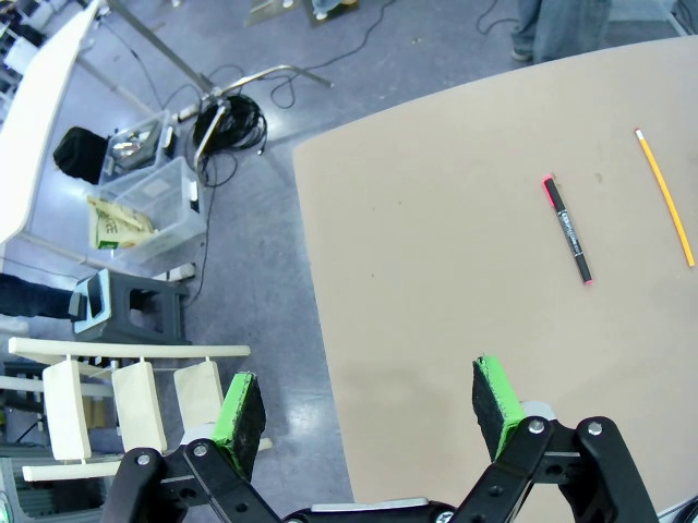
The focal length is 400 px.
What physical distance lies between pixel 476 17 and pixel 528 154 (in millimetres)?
1579

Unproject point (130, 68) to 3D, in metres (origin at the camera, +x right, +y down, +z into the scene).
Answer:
(-1.773, -1.618, 2.597)

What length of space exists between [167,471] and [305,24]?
2.317 meters

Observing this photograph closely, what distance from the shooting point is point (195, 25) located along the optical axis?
2.379 metres

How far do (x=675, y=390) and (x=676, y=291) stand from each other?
11.2cm

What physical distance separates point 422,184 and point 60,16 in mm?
6639

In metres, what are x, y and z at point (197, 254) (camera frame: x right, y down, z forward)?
(-0.686, -0.055, 1.723)

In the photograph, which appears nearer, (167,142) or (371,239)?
(371,239)

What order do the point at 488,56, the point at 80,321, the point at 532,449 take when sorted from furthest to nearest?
the point at 488,56 > the point at 80,321 > the point at 532,449

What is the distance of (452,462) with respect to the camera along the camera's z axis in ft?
1.257

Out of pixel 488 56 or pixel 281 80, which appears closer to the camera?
pixel 488 56

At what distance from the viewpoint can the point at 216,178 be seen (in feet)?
5.984

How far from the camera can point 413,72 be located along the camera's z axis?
1588mm

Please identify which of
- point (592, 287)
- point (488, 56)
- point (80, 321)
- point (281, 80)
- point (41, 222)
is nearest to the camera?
point (592, 287)

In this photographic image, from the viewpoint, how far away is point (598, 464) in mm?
73

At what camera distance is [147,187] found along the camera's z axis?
1826 mm

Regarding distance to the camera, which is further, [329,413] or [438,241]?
[329,413]

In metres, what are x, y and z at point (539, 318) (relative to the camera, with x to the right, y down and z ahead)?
(0.206, 0.056, 0.390)

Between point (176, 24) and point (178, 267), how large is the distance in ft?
7.040

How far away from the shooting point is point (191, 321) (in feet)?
5.329

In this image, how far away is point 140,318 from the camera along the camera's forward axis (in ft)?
5.830

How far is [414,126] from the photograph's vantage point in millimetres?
498

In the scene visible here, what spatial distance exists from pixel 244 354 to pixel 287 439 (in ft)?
1.190
